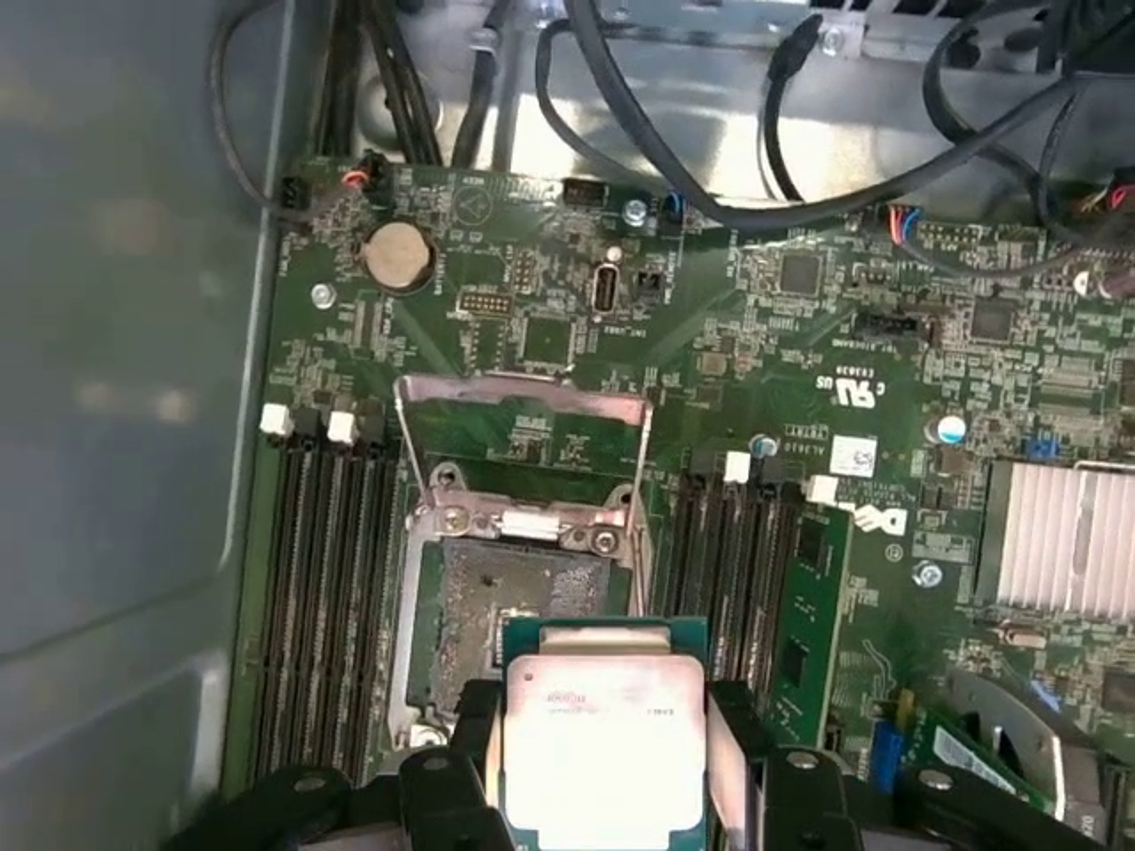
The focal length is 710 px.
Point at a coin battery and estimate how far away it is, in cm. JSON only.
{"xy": [399, 257], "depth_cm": 21.5}
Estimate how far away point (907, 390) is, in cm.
21.1
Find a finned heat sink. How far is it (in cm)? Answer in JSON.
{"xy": [1064, 534], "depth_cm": 20.1}
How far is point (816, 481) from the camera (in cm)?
19.3
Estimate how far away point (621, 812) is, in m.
0.152
